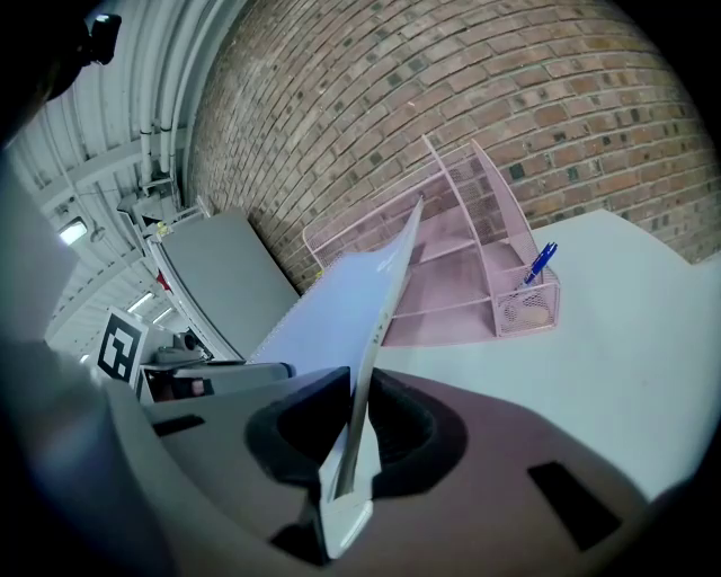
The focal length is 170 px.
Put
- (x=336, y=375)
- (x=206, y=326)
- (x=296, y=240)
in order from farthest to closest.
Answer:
(x=296, y=240) > (x=206, y=326) > (x=336, y=375)

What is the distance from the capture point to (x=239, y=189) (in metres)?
0.858

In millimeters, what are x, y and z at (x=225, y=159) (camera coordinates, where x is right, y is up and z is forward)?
(-847, 802, 761)

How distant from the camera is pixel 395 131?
404mm

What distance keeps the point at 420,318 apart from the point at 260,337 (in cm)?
81.4

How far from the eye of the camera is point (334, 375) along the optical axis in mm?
93

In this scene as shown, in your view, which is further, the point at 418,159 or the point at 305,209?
the point at 305,209

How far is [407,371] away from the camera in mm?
270

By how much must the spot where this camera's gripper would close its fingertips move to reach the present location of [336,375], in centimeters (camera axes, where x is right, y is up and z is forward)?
(-0.7, 0.0, -1.4)

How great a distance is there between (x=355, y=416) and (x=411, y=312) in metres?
0.184

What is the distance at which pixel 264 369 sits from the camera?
4.85 inches

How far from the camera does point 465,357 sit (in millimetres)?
224

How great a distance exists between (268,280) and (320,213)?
49.6cm

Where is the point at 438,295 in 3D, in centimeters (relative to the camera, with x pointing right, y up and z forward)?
(12.0, -1.5, 24.5)

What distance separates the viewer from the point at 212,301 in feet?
2.179

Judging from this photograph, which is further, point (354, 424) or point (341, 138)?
point (341, 138)

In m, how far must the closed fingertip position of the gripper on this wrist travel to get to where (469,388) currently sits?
0.192

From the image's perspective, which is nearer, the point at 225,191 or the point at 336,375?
the point at 336,375

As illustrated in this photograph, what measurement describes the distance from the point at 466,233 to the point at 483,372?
186 mm

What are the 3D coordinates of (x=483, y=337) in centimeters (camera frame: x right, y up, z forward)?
(19.3, -8.0, 22.5)

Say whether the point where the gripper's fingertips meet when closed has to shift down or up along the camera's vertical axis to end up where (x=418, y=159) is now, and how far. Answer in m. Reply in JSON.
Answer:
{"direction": "up", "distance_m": 0.433}

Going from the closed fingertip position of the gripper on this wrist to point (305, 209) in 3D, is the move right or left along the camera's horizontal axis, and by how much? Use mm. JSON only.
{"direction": "left", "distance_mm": 240}

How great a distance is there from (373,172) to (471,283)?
0.488 metres

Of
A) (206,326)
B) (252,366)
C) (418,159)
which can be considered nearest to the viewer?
(252,366)

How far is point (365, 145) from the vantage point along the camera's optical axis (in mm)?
466

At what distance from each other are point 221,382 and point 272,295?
896 mm

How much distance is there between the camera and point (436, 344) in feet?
0.910
